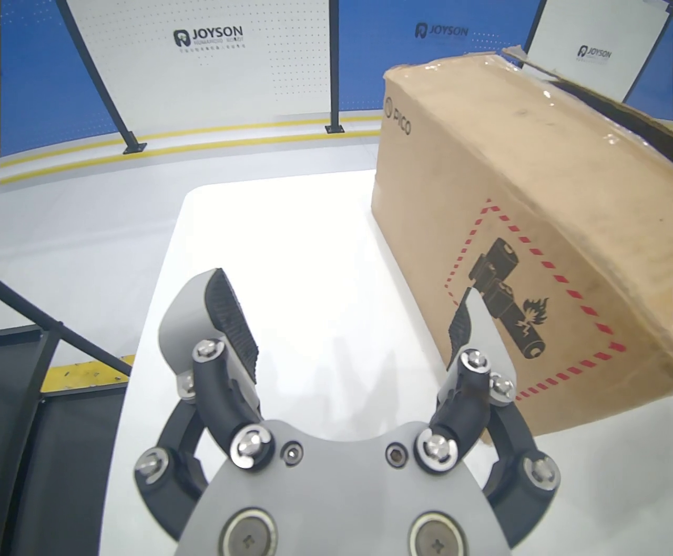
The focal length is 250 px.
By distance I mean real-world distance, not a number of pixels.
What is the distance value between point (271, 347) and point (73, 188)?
2126 mm

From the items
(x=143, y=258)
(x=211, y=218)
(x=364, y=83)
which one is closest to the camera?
(x=211, y=218)

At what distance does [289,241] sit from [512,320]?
26.2cm

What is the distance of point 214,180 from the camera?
5.024 feet

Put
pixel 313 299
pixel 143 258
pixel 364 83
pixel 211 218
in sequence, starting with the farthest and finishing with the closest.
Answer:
pixel 364 83
pixel 143 258
pixel 211 218
pixel 313 299

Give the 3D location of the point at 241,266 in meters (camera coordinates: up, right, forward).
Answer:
(0.014, -0.123, 0.303)

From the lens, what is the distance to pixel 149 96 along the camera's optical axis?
5.157ft

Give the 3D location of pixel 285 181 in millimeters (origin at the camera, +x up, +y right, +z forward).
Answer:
(161, -95, 415)

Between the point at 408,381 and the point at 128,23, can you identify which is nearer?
the point at 408,381

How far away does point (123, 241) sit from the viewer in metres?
1.195

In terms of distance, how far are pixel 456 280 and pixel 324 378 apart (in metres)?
0.143

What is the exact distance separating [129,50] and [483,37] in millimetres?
2331

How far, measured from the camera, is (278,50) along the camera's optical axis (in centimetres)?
156.5

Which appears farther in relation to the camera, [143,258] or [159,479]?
[143,258]

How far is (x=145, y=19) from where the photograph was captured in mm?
1271

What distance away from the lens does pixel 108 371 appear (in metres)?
0.774

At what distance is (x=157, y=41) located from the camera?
136.8 centimetres

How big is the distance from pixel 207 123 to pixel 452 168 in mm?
2232

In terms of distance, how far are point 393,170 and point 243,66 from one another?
77.86 inches

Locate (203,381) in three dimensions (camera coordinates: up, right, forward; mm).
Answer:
(-30, -41, 72)

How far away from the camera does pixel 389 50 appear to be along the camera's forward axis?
1670 mm

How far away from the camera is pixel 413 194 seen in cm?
23.6

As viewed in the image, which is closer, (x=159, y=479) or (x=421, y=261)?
(x=159, y=479)
